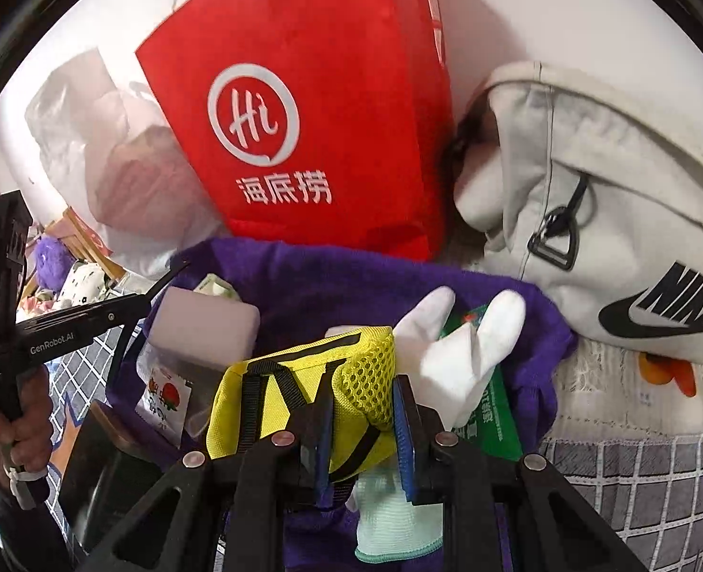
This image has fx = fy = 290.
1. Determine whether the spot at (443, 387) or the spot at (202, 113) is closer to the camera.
the spot at (443, 387)
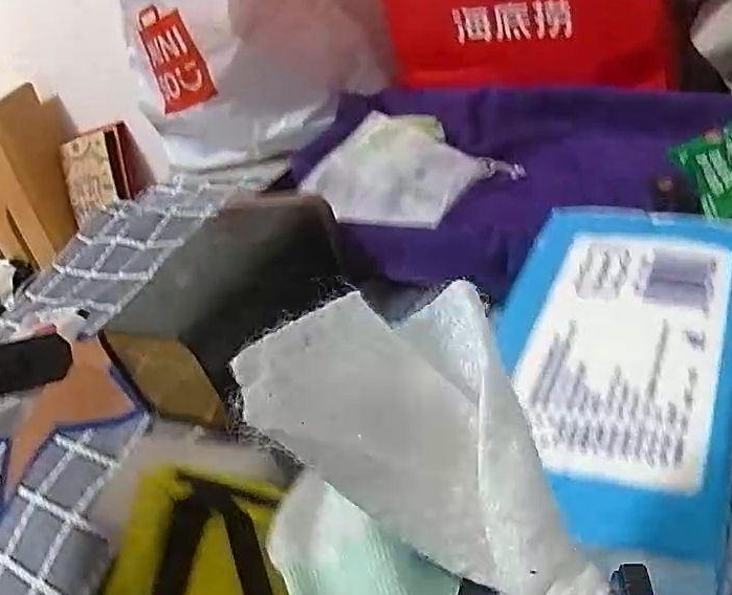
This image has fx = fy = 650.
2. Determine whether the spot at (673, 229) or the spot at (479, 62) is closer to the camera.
the spot at (673, 229)
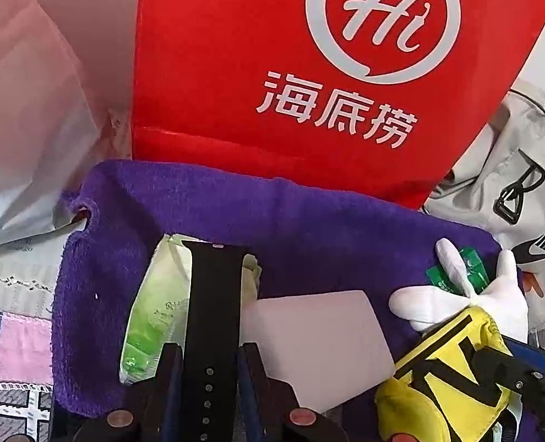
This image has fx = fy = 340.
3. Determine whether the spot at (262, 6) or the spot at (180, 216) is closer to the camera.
the spot at (262, 6)
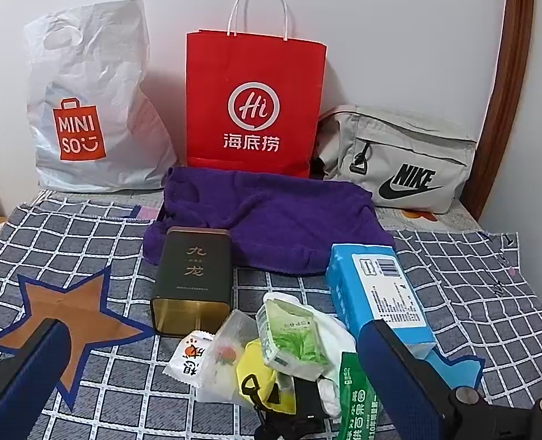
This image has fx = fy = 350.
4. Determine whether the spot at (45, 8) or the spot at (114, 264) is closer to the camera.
the spot at (114, 264)
